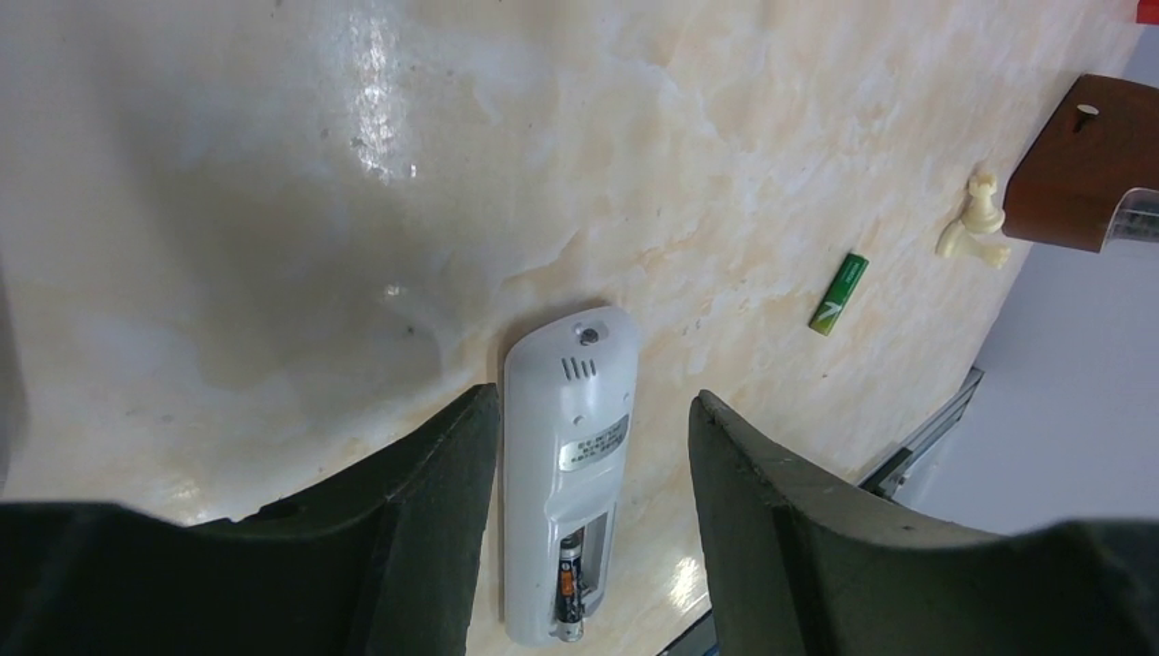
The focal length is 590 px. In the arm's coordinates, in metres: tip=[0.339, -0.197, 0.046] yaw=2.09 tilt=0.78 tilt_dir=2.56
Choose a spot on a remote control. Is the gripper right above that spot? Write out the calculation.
Remote control: at (567, 436)
Going straight down, the gripper lands at: (544, 372)
Offset right in the picture ~ 0.004 m
Offset up in the picture ~ -0.021 m
Picture right, in the arm's axes = (cos(yaw), sin(yaw)) = (cos(2.09), sin(2.09)) = (-0.496, 0.868)
Picture up, in the arm's axes = (-sin(yaw), cos(yaw)) = (-0.868, -0.496)
Move = offset right * picture right + offset up * picture up = 0.004 * (-0.496, 0.868) + (-0.021) * (-0.868, -0.496) = (0.016, 0.014) m
Goal = tip + move = (0.339, -0.197) + (0.016, 0.014) = (0.355, -0.183) m
Distance to move = sqrt(0.016**2 + 0.014**2) = 0.021 m
Lined up (within 0.02 m)? 0.021 >= 0.02, so no
